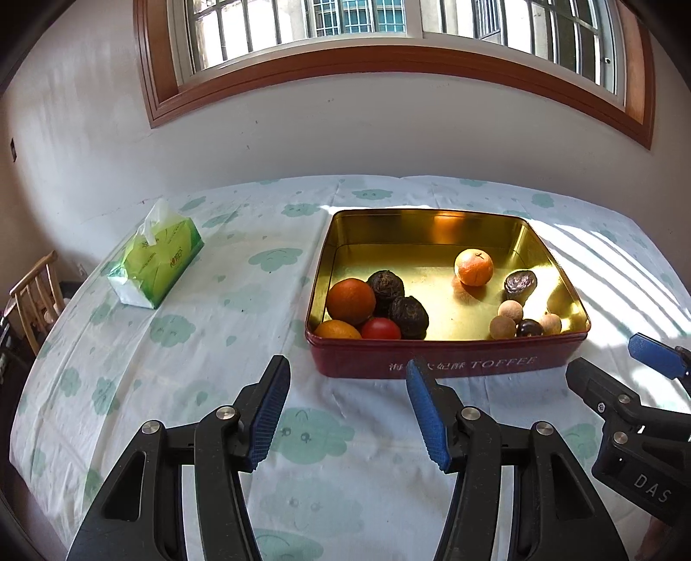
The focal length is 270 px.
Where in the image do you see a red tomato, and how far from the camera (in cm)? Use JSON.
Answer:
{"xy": [380, 329], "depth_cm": 20.1}

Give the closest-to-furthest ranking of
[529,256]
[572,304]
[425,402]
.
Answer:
[425,402] < [572,304] < [529,256]

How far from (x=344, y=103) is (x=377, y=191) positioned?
0.26 m

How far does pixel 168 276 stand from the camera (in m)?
0.29

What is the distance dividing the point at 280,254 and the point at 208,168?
54.3 cm

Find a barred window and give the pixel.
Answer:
[358, 26]

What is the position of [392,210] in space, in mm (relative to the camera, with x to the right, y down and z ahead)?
(52, -91, 287)

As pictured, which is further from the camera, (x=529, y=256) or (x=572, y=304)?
(x=529, y=256)

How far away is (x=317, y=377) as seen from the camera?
202mm

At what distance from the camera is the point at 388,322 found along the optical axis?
0.671 feet

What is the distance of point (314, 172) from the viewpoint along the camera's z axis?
618 mm

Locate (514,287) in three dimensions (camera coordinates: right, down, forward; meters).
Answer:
(0.167, -0.004, 0.227)

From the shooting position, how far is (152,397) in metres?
0.19

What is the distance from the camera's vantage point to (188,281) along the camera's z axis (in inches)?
11.95

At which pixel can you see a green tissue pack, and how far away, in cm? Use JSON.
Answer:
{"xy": [158, 263], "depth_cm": 27.2}

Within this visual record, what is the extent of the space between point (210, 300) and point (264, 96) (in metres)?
0.53

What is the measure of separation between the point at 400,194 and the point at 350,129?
25.0 cm

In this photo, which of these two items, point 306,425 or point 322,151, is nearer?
point 306,425

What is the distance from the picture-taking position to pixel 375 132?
1.734 ft

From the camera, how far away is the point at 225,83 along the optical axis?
0.45m
